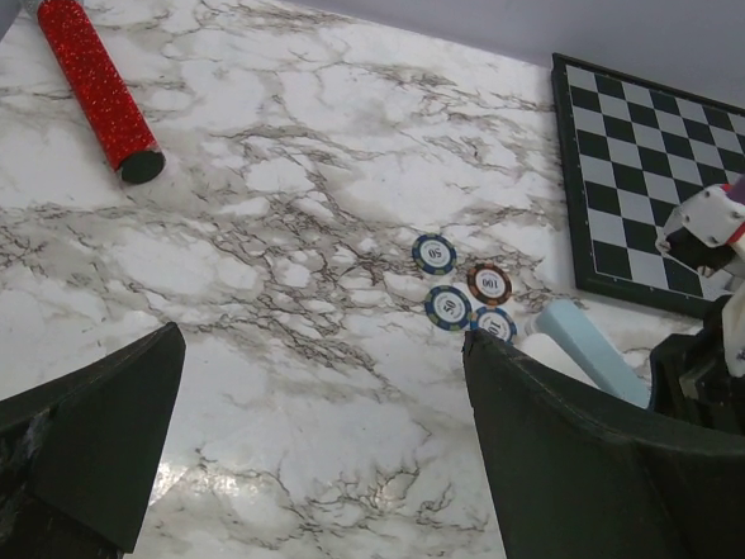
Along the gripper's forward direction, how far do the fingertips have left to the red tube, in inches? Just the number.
10.1
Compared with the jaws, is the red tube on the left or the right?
left
